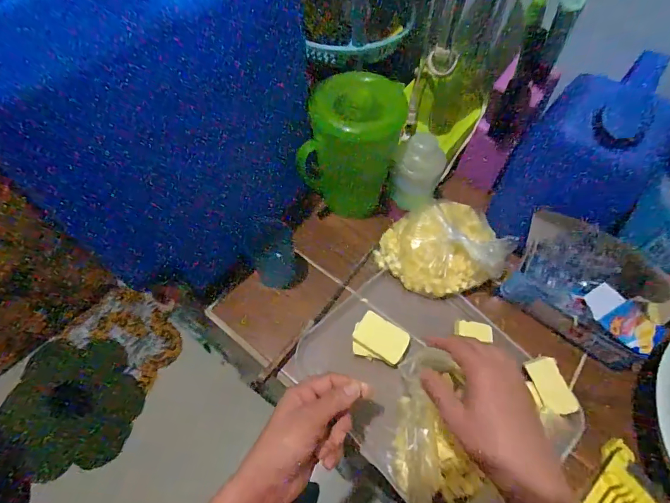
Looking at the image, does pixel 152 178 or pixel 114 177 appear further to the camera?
pixel 152 178

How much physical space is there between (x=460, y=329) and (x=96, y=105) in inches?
18.70

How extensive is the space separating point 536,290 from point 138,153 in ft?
1.687

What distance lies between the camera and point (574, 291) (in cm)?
49.2

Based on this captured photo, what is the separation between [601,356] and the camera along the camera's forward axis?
1.616 feet

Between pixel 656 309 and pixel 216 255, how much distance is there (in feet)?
1.829

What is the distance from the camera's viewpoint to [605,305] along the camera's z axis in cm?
47.6

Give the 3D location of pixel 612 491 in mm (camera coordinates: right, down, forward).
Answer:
(308, 268, 421)

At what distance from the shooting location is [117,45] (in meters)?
0.328

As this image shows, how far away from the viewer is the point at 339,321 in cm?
51.6

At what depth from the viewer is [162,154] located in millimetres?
407

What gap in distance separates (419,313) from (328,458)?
0.279m

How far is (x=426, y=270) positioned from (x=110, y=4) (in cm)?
44.6

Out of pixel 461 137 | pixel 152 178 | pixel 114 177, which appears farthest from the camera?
pixel 461 137

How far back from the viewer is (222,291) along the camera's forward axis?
52.8cm

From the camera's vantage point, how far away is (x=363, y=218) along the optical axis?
24.33 inches

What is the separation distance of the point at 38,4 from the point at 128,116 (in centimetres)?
10.8

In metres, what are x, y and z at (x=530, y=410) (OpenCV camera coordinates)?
(0.249, 0.202, 0.482)

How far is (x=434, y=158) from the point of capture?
53.1 centimetres

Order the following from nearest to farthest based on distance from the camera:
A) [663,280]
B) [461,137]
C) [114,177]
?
[114,177], [663,280], [461,137]

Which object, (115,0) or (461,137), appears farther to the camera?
(461,137)

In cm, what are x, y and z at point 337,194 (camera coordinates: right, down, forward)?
(0.4, -8.8, 59.2)

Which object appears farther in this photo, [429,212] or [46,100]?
[429,212]
